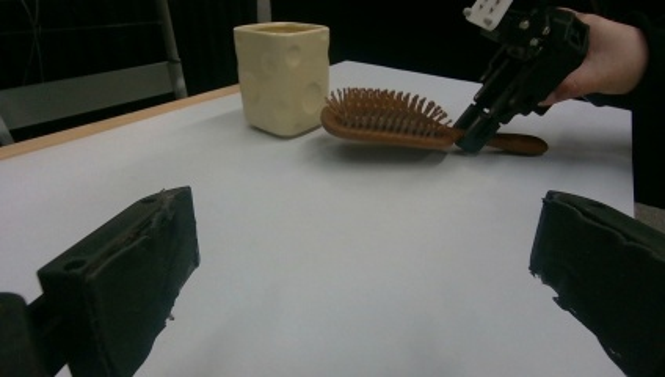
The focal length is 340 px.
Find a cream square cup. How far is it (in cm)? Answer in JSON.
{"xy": [279, 47], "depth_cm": 32.7}
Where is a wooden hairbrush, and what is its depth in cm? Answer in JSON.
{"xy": [377, 115], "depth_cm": 32.6}
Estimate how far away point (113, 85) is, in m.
1.566
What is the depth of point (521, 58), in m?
0.303
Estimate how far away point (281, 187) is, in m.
0.300
